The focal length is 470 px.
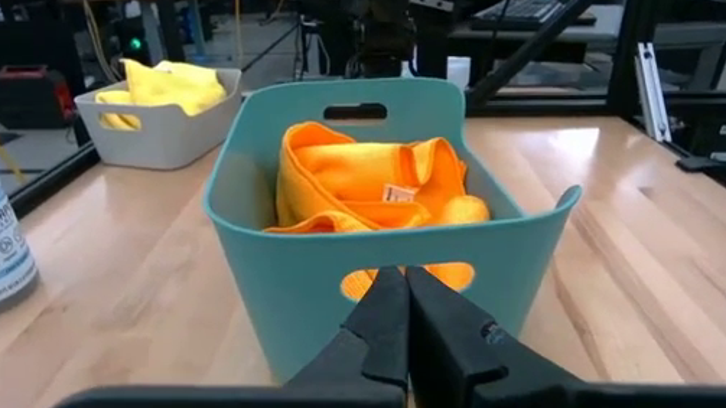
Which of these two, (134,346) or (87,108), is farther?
(87,108)

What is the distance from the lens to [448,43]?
1.15 metres

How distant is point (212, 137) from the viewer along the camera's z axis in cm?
63.4

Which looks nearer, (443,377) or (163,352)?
(443,377)

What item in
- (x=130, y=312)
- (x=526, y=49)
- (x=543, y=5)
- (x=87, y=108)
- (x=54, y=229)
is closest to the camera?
(x=130, y=312)

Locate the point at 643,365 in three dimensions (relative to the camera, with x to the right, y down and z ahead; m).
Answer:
(0.171, 0.099, 0.281)

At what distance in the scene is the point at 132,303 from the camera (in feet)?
1.15

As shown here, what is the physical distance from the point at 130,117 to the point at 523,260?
19.85 inches

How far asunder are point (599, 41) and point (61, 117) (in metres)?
3.98

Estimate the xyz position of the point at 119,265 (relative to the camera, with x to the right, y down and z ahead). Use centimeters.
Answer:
(-20.8, 5.3, 39.4)

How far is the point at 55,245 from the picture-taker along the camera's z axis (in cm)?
42.4

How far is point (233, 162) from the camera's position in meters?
0.31

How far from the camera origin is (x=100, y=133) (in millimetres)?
576

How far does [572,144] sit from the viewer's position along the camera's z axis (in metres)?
0.63

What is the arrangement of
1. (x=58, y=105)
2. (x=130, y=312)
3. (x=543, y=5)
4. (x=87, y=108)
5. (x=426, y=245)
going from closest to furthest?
(x=426, y=245), (x=130, y=312), (x=87, y=108), (x=543, y=5), (x=58, y=105)

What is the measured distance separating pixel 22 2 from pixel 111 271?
4.60 meters

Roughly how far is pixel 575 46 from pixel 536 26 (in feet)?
0.32

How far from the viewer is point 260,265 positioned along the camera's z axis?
0.680 ft

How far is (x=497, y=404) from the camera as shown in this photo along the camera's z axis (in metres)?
0.05

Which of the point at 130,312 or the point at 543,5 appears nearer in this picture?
the point at 130,312

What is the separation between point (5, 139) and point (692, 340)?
173.86 inches

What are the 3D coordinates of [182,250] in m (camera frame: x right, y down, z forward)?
(-0.162, 0.042, 0.417)

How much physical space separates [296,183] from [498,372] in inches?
11.71
